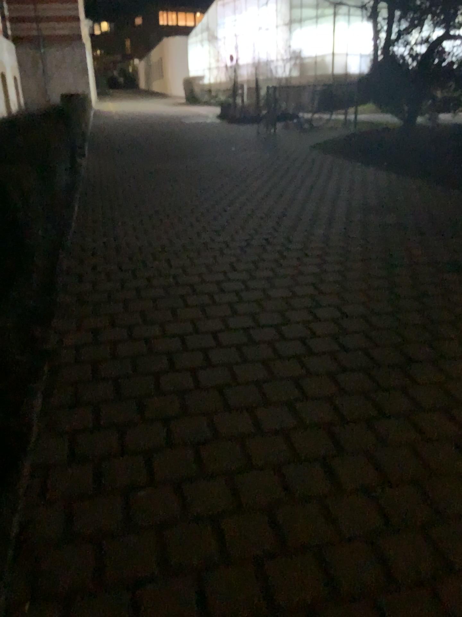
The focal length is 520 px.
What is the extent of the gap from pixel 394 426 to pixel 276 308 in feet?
4.38

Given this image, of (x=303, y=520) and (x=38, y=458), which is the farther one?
(x=38, y=458)

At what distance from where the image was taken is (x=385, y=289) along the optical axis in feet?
12.3

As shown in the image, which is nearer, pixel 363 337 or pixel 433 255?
pixel 363 337

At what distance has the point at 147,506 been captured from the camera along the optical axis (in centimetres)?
187

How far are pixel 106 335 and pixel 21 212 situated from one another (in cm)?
101

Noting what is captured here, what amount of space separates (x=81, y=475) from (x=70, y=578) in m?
0.45

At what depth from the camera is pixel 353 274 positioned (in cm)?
403

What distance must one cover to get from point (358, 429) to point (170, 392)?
0.91 metres

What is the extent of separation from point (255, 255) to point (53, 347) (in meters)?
2.06

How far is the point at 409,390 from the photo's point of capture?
258 cm

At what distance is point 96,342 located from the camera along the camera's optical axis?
300 centimetres

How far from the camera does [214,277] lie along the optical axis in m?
4.00

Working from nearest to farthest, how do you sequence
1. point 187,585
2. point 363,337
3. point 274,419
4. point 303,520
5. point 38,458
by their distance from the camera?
point 187,585 < point 303,520 < point 38,458 < point 274,419 < point 363,337

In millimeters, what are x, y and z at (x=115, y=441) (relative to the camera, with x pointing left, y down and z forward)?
(489, 594, 2205)

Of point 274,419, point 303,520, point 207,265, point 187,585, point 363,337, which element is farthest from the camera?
point 207,265

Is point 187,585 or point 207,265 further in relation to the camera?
point 207,265

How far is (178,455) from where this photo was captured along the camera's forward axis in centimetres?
213

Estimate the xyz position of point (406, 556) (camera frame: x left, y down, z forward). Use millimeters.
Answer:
(-580, 836, 1695)

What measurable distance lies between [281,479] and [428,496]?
1.80 ft

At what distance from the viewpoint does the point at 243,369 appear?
2760 mm

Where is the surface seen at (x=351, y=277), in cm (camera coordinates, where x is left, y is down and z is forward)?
(-94, -19, 399)

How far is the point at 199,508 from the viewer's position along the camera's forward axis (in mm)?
1862
